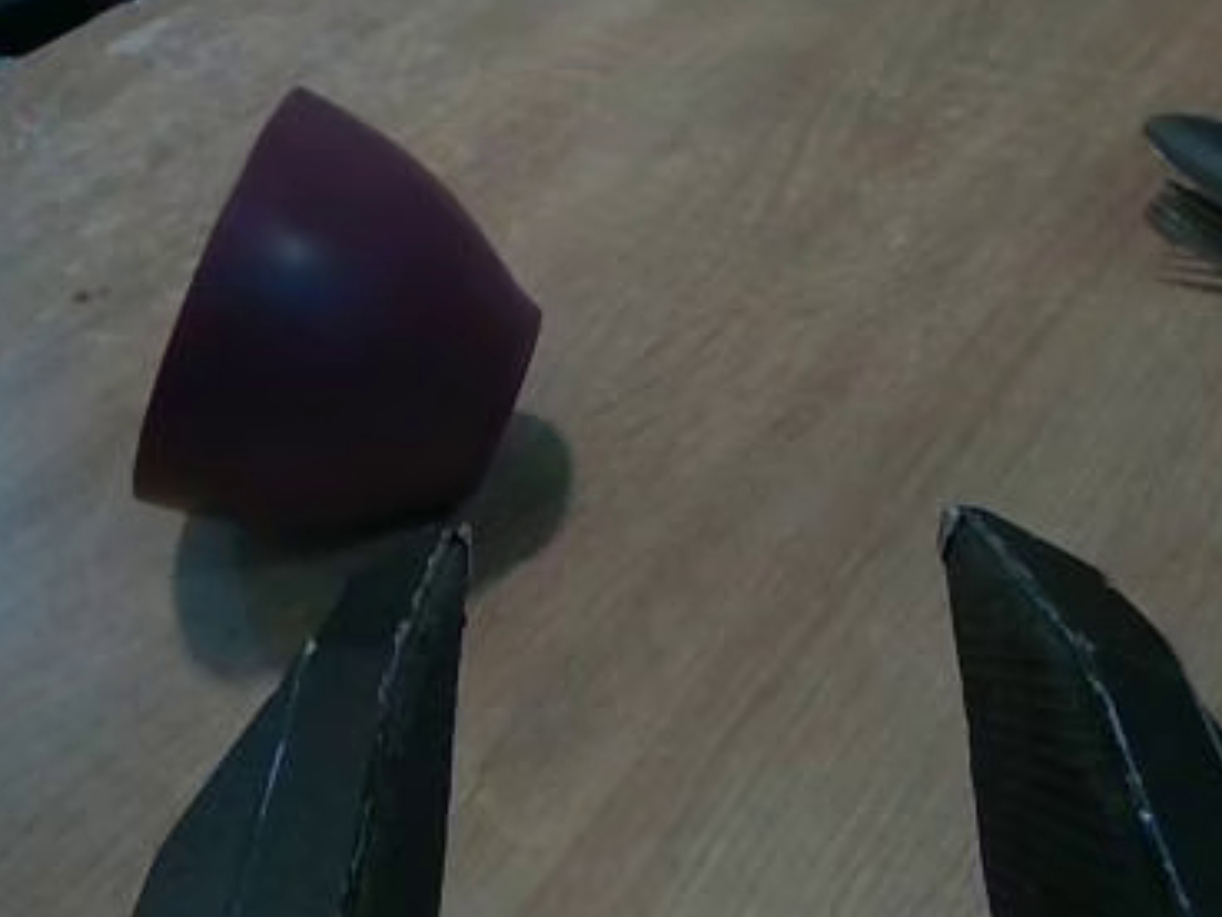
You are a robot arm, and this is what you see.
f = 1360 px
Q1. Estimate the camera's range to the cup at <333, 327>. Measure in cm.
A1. Estimated at 22.8 centimetres.

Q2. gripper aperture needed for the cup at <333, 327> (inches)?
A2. Just about 2.4 inches.

